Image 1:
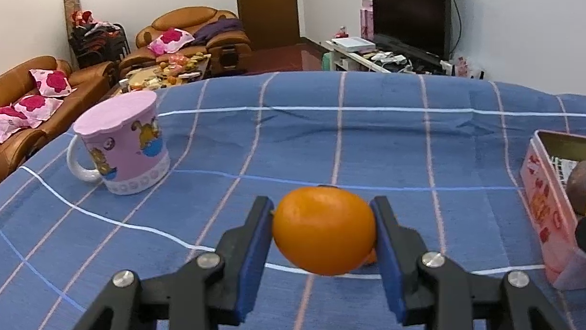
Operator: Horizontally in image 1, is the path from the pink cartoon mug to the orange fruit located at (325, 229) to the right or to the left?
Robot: Right.
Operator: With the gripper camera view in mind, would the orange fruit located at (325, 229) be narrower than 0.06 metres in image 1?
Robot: Yes.
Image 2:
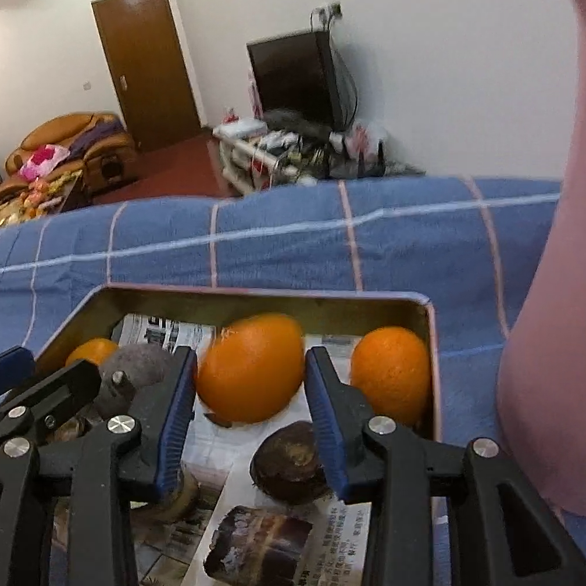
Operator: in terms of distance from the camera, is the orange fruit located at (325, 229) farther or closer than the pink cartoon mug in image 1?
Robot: Closer.
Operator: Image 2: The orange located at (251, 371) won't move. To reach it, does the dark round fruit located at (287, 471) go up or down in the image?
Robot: Up.
